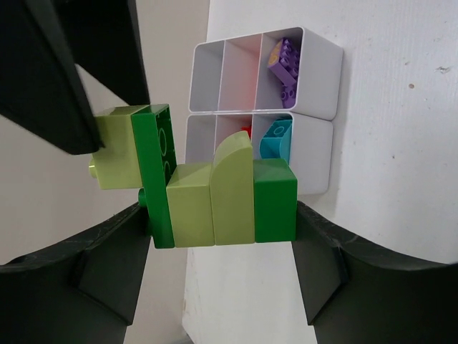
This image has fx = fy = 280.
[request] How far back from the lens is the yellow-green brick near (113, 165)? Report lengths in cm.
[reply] It's roughly 11.6 centimeters from the lens.
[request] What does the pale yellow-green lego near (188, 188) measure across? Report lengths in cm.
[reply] I'd estimate 1.8 centimeters.
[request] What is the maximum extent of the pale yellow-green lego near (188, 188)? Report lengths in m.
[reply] Around 0.041 meters long.
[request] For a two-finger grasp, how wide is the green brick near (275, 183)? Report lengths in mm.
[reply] Looks like 18 millimeters.
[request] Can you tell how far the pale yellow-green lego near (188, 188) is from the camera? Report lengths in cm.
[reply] Around 12.1 centimeters.
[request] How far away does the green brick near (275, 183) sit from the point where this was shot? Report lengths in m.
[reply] 0.120 meters or so.
